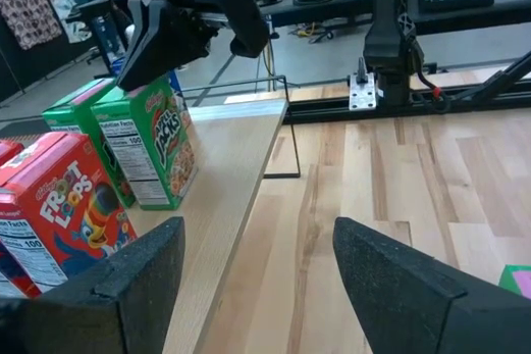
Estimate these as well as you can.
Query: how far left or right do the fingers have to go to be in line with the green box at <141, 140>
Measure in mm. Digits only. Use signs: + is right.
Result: -89
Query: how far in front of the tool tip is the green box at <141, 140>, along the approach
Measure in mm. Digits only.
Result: 185
